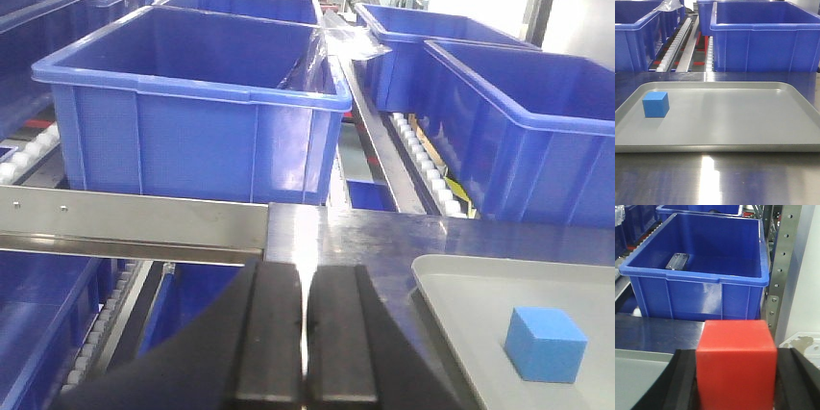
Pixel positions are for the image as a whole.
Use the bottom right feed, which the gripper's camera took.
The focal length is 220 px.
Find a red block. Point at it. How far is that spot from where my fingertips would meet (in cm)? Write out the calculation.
Where the fingertips would meet: pixel (734, 359), depth ≈ 12.0 cm
Red block: pixel (737, 355), depth ≈ 9.0 cm
Forward = object depth - fingertip depth = 9.0 - 12.0 = -3.0 cm
Right of the fingertips ≈ 0.1 cm
Down from the fingertips ≈ -0.9 cm
Distance = √(forward² + right² + down²) = √((-3.0)² + 0.1² + (-0.9)²) = 3.1 cm
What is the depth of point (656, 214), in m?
1.168
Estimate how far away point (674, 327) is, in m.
0.538
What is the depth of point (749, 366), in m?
0.091
